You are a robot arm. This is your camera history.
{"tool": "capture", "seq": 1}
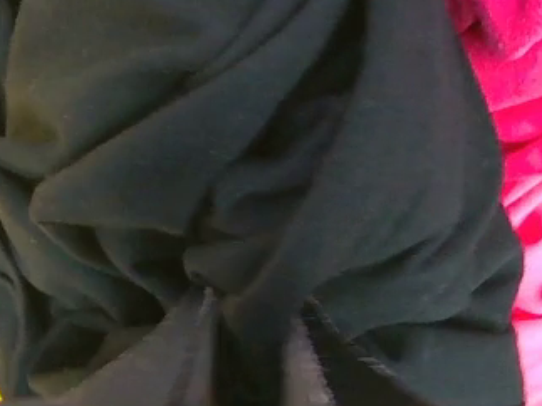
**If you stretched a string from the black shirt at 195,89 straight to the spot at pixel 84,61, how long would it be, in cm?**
2.4 cm.

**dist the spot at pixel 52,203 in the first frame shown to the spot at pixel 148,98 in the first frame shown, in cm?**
2.8 cm.

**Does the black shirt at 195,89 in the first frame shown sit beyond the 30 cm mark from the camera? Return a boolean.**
False

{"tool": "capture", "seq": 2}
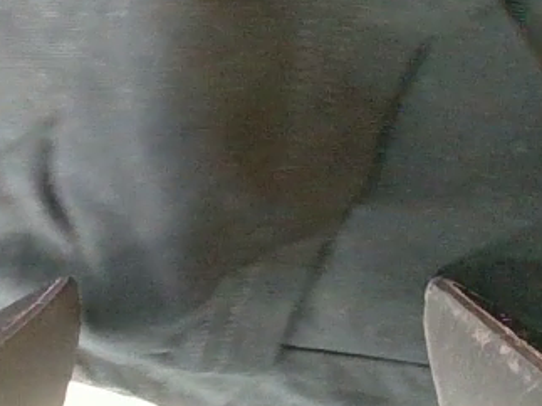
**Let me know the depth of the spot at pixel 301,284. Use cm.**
16.9 cm.

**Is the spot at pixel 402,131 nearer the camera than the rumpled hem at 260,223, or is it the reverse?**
The spot at pixel 402,131.

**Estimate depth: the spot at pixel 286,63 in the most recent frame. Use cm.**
13.2 cm.

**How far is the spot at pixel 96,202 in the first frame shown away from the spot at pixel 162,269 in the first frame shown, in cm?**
2.0 cm.

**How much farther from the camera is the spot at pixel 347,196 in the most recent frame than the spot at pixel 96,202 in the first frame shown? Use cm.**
2.4 cm.

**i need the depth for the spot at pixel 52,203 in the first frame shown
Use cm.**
12.6 cm.

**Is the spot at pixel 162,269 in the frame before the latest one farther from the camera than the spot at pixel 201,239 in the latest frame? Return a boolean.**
False

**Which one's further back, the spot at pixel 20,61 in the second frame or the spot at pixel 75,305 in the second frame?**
The spot at pixel 20,61 in the second frame.

